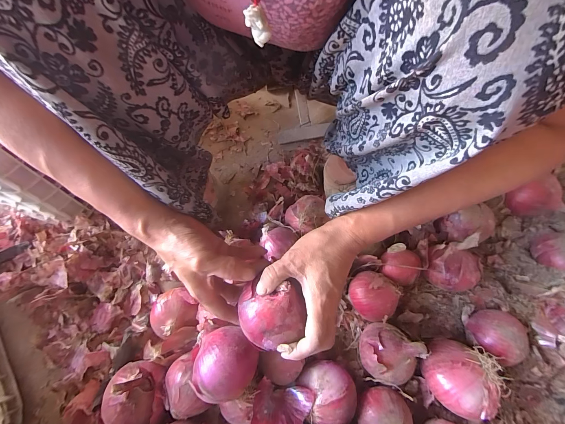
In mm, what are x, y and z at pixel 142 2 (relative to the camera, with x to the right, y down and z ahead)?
(-96, -144, 179)

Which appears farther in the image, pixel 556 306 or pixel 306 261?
pixel 556 306

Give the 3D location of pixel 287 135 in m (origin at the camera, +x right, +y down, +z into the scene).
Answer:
(0.013, -0.188, 0.643)

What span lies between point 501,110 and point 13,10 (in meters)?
0.264

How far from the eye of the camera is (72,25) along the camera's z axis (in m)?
0.158

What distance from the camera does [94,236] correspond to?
520mm

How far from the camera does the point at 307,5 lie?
0.166 m

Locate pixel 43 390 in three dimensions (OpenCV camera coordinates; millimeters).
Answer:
(-393, 294, 430)

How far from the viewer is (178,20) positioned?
21.8cm

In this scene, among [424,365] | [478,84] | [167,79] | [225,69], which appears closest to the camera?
[478,84]

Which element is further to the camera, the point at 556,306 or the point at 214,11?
the point at 556,306

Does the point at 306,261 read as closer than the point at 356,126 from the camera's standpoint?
No

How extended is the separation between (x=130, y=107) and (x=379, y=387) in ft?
1.474

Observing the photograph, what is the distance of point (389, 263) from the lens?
1.451 feet

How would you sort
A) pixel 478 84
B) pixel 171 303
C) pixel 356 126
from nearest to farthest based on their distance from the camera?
pixel 478 84
pixel 356 126
pixel 171 303

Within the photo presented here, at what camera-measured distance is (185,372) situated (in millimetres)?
368

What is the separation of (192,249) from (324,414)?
0.281 meters

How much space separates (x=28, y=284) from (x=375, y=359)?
0.618m

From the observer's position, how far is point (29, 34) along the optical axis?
6.02 inches

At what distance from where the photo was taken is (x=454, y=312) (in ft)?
1.412

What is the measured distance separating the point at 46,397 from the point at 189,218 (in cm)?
42.8

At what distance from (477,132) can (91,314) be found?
2.046ft

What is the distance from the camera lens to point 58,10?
15.0 cm
